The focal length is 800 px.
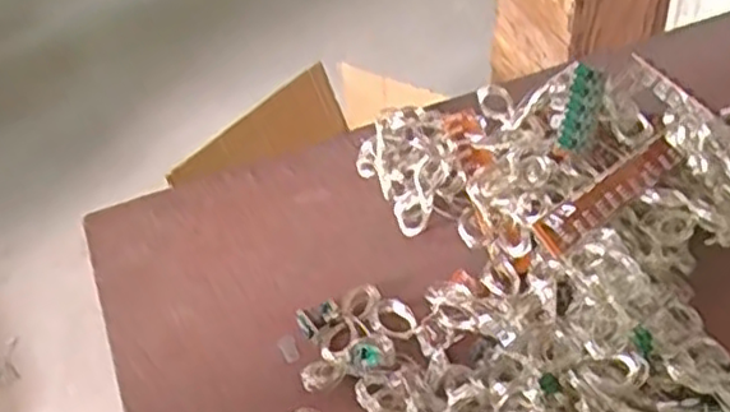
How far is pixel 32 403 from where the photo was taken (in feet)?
4.125

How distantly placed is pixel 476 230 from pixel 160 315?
188 millimetres

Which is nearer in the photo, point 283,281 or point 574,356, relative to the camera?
point 574,356

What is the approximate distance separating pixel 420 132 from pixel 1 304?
118.2cm

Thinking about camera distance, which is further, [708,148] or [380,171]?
[380,171]

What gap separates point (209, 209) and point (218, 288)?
2.84 inches

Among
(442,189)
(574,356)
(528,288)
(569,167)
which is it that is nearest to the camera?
(574,356)

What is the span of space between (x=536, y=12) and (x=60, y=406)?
0.982m

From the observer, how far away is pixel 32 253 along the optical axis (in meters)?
1.533

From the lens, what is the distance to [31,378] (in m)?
1.336

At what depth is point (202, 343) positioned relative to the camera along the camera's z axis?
0.433m

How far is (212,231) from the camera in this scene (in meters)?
0.499

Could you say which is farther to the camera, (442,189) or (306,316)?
(442,189)

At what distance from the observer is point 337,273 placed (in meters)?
0.469

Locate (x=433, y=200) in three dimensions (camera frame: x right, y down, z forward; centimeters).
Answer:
(4.3, -0.3, 50.0)

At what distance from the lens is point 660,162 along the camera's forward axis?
45.8 cm

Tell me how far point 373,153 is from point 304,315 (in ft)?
0.443

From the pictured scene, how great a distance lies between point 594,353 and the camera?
1.120 feet

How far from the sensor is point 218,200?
1.709ft

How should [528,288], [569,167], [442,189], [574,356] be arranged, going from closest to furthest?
[574,356], [528,288], [569,167], [442,189]

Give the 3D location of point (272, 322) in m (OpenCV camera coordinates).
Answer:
(-0.051, 0.064, 0.441)

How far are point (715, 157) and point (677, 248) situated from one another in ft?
0.212

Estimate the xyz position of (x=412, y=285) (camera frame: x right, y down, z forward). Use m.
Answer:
(0.028, 0.046, 0.464)
